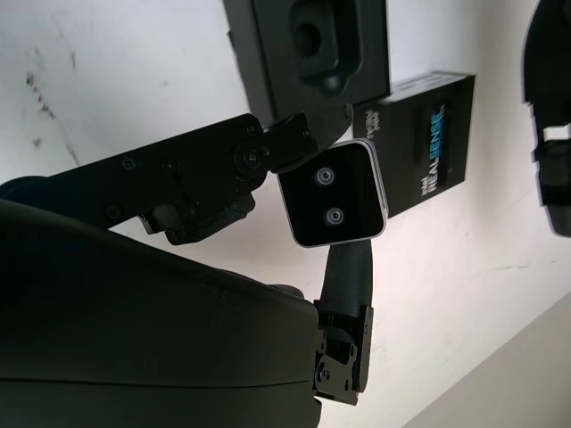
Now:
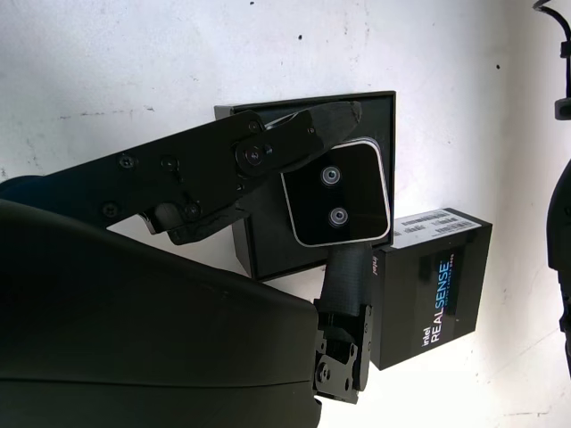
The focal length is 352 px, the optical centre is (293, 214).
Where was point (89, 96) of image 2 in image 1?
out of view
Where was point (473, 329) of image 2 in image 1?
[462, 179]
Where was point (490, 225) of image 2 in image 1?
[473, 77]
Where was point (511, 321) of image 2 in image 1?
[494, 182]
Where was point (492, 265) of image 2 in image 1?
[475, 128]
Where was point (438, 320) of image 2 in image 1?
[433, 170]
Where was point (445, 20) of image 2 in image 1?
out of view
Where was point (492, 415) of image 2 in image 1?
[480, 269]
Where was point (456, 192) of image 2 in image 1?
[441, 55]
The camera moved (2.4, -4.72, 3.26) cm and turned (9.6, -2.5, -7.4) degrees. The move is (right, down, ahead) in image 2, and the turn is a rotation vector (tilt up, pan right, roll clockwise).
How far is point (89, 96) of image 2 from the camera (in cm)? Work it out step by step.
Match in image 1: out of view, so can't triangulate
Depth ~ 15.9 cm
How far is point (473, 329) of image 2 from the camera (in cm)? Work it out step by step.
Match in image 1: (462, 179)
Lens distortion: small
Corrected for the turn = (462, 179) rotated by (-9.6, 2.5, 7.4) degrees = (481, 262)
Disparity in y = 262 - 329 = -67 px
Pixels from centre = 262 - 214 = 48 px
Depth = (focal length * move down - pixels from centre * move ahead) / disparity = (352 * (-4.72) - 48 * 3.26) / (-67) = (-1661.44 - 156.48) / (-67) = -1817.92 / (-67) = 27.1 cm
